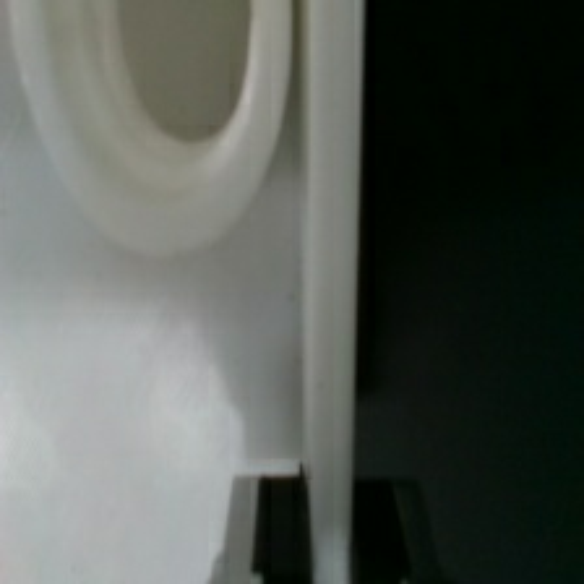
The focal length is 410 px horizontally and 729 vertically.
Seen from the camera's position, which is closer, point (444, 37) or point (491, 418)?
point (444, 37)

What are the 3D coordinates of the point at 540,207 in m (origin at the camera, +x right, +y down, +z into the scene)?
(0.068, -0.012, 0.114)

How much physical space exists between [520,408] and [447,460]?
2.4 cm

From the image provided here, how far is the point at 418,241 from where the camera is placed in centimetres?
11.5

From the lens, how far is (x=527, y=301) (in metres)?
0.120

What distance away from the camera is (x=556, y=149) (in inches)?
4.38

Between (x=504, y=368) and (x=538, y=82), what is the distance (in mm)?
47

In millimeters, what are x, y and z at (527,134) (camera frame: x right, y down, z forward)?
(62, -23, 110)

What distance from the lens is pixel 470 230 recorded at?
0.377 ft

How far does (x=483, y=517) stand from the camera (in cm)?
13.5

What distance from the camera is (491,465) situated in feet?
0.428

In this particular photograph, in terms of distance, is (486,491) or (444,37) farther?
(486,491)

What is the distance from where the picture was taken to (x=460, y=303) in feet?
0.390

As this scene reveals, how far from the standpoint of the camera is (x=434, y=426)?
12.7 cm

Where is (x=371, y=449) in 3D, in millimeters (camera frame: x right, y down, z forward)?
(23, 28, 128)

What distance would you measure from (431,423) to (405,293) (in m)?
0.026

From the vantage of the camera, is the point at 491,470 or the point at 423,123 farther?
the point at 491,470

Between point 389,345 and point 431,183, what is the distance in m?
0.028

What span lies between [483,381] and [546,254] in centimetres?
2.7

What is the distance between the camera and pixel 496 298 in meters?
0.119
